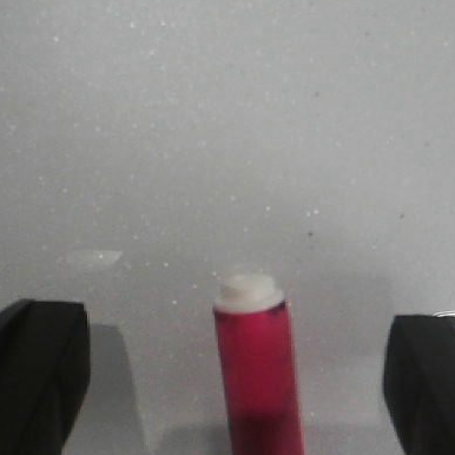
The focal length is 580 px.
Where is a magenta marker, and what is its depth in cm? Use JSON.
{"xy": [252, 325], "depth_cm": 12.0}
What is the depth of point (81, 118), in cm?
12.6
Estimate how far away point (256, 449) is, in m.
0.123
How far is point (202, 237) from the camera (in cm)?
12.8
